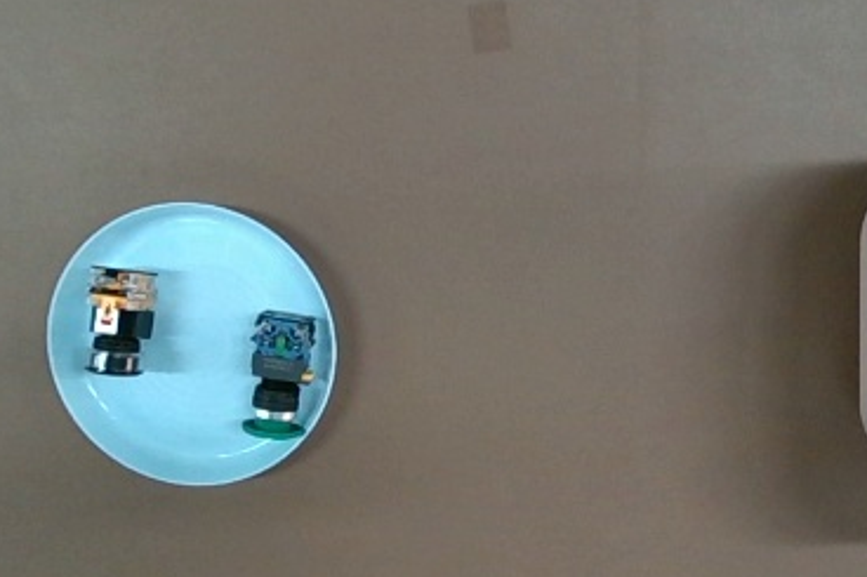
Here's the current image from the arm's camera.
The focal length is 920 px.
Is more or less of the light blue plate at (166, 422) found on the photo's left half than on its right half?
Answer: more
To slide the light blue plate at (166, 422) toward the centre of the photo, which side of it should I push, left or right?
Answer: left
